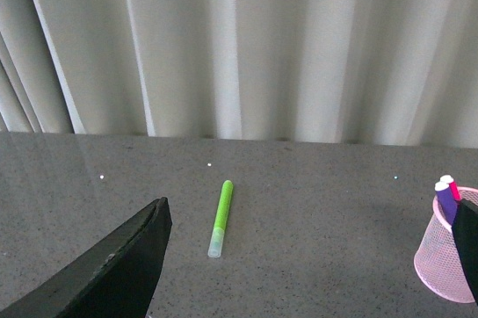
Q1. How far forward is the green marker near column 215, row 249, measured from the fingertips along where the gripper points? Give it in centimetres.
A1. Around 22.8 cm

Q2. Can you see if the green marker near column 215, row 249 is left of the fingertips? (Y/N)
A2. Y

